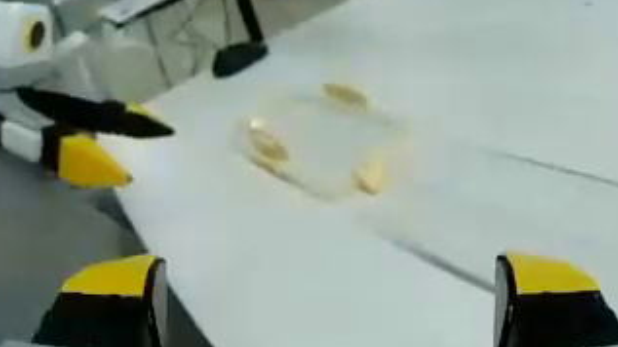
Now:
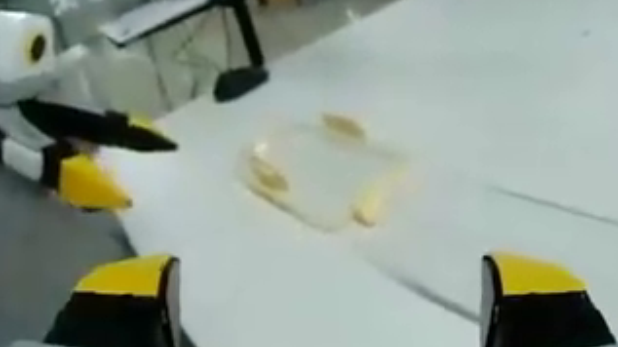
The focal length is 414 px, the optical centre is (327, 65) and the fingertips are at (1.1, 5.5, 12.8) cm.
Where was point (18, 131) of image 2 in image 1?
[17, 113]
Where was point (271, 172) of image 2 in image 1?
[272, 143]
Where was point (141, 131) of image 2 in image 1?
[138, 117]
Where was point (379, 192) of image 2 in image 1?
[382, 160]
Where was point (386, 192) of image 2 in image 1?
[390, 160]
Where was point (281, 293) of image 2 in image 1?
[283, 264]
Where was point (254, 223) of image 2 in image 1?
[255, 194]
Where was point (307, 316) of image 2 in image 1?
[310, 288]
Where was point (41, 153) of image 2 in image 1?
[41, 133]
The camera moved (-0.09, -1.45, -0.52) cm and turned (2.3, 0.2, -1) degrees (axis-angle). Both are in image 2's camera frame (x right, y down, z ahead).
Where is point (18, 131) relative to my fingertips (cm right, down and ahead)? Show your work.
In image 1: (17, 113)
Lens distortion: too large to triangulate
Estimated depth ≈ 22.6 cm
Right of the camera ≈ -21.5 cm
Down from the camera ≈ 4.6 cm
From the fingertips = (right, down, depth) − fingertips = (-21.5, 4.6, 22.6) − (1.1, 5.5, 12.8) = (-22.6, -0.9, 9.8) cm
Between the fingers? no
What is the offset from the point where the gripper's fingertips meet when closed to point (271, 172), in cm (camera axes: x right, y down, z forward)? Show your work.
In image 1: (272, 143)
Lens distortion: too large to triangulate
Estimated depth ≈ 35.1 cm
Right of the camera ≈ -4.8 cm
Down from the camera ≈ 9.4 cm
From the fingertips = (right, down, depth) − fingertips = (-4.8, 9.4, 35.1) − (1.1, 5.5, 12.8) = (-5.9, 3.9, 22.3) cm
Between the fingers? no
